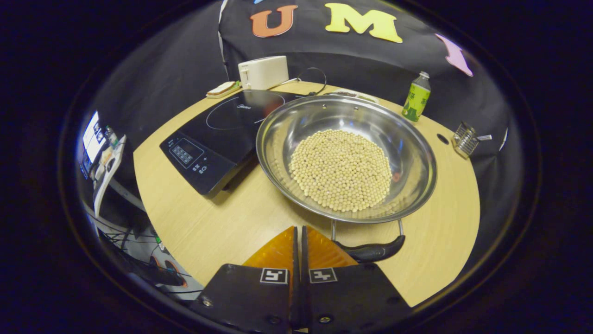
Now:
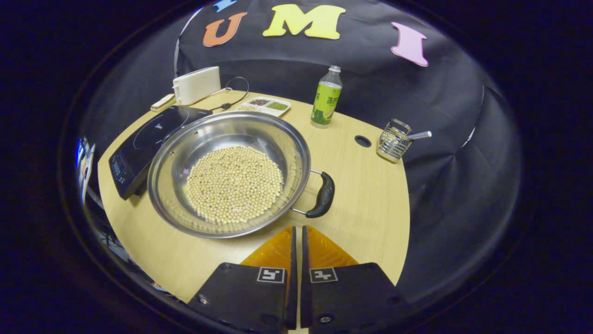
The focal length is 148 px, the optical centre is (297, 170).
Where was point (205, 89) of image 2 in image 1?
[276, 77]
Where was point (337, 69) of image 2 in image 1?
[426, 75]
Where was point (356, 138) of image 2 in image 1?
[438, 136]
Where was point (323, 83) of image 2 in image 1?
[415, 85]
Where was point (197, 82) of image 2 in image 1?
[269, 68]
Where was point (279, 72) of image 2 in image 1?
[352, 67]
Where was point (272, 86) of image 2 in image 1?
[344, 80]
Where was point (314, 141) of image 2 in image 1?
hidden
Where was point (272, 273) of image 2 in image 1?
on the gripper
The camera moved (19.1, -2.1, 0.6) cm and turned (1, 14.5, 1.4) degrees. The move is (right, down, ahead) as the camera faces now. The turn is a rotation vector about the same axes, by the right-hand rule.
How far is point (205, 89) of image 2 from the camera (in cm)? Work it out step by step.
Same point in image 1: (276, 77)
Lens distortion: too large to triangulate
Depth ≈ 47.7 cm
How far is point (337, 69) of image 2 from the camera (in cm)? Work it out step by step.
Same point in image 1: (426, 75)
Lens distortion: too large to triangulate
Depth ≈ 27.9 cm
